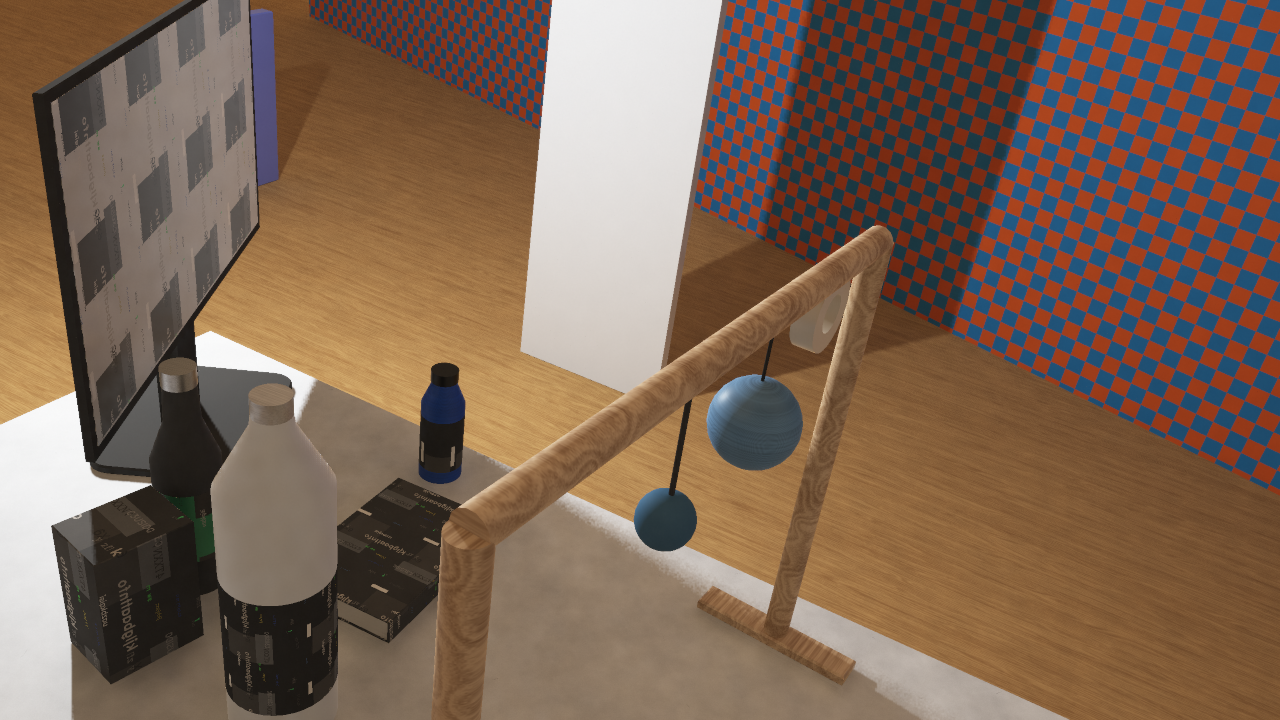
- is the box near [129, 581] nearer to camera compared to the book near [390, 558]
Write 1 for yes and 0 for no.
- 1
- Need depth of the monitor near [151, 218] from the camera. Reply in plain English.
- Looks like 101.2 cm.
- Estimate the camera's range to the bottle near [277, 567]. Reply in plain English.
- That's 77.0 cm.
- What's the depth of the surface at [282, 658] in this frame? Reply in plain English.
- Roughly 81.4 cm from the viewpoint.
